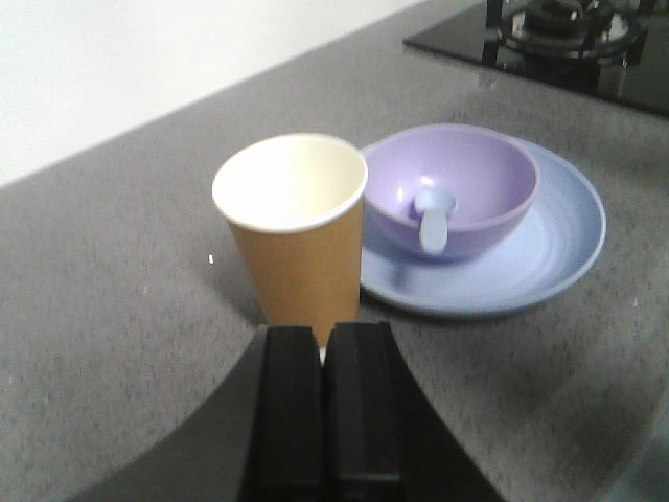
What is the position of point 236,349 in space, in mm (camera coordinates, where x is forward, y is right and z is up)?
(363, -60, -85)

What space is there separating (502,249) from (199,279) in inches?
9.54

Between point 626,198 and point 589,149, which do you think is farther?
point 589,149

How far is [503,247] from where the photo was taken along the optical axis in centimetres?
40.1

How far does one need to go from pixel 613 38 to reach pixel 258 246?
57.5 centimetres

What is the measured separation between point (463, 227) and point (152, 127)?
1.448 ft

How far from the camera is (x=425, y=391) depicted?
0.32 meters

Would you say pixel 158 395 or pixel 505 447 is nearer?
pixel 505 447

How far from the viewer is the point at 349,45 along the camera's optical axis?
771mm

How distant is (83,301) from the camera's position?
0.42 metres

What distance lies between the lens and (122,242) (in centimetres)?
47.4

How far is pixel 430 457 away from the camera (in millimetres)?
74

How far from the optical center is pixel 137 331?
15.28 inches

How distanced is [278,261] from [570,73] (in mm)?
503

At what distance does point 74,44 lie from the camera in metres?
0.56

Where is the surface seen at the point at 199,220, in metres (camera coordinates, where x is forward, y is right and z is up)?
(0.486, -0.116, 0.008)

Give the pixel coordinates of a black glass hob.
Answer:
[543, 48]

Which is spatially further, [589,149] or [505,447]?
[589,149]

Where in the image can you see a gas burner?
(558, 17)
